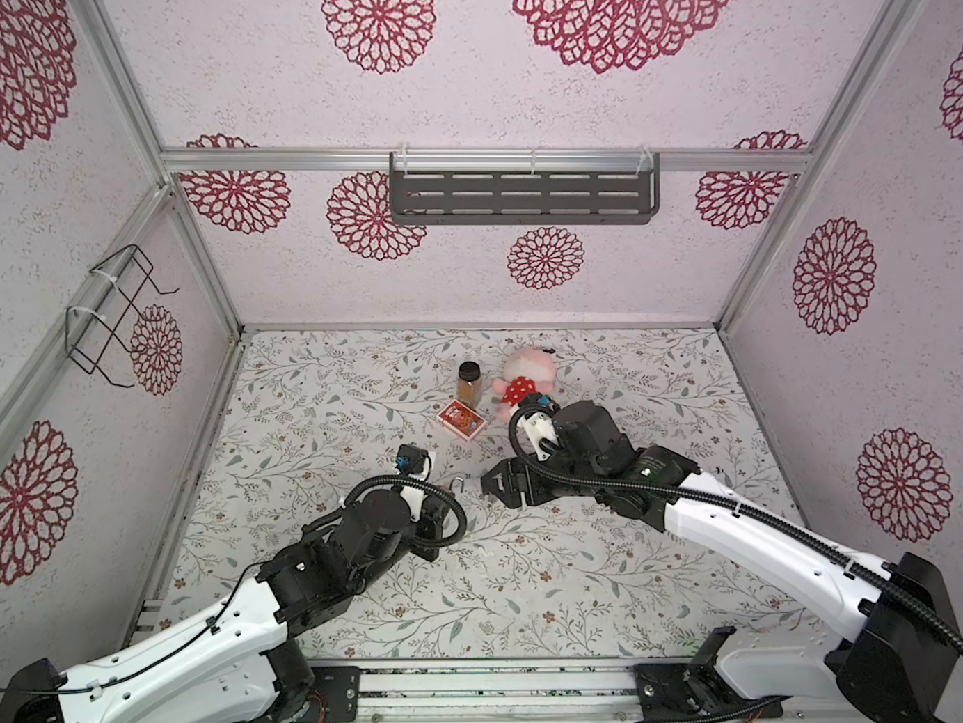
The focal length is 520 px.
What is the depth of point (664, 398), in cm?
110.6
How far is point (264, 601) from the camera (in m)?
0.52
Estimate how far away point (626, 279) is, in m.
1.18
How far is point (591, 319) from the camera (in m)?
1.28
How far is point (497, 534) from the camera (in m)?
0.91
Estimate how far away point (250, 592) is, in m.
0.52
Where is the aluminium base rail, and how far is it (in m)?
(535, 700), 0.757 m
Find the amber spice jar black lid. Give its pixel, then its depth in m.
(469, 379), 1.023 m
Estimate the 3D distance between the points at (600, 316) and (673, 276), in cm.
18.7
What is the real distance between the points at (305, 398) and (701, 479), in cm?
81.3
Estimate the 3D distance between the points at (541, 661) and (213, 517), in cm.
61.1
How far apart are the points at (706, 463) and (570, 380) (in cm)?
31.5
